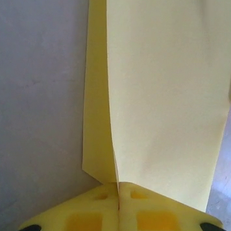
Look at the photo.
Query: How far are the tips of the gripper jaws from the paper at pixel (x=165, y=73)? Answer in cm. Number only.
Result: 4.9
